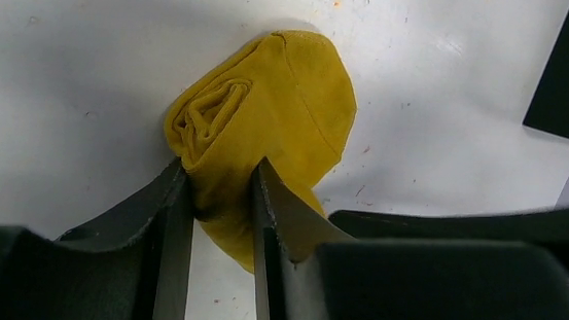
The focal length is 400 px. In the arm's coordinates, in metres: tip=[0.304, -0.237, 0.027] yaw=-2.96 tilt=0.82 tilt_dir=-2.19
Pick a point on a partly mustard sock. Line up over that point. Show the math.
Partly mustard sock: at (278, 101)
Spot straight below the gripper: (225, 161)
Error right in the picture ≈ 0.029 m
Error up in the picture ≈ 0.017 m
Picture right, in the arm's axes = (cos(yaw), sin(yaw)) = (cos(-2.96), sin(-2.96)) = (-0.984, -0.181)
Picture up, in the arm's axes = (-sin(yaw), cos(yaw)) = (0.181, -0.984)
Move = error right × picture right + error up × picture up = 0.029 × (-0.984, -0.181) + 0.017 × (0.181, -0.984) = (-0.025, -0.022) m
New position = tip + move = (0.304, -0.237) + (-0.025, -0.022) = (0.279, -0.259) m
Distance to move = √((-0.025)² + (-0.022)²) = 0.033 m
Lined up before the move (within 0.02 m)? 0.033 ≥ 0.02, so no
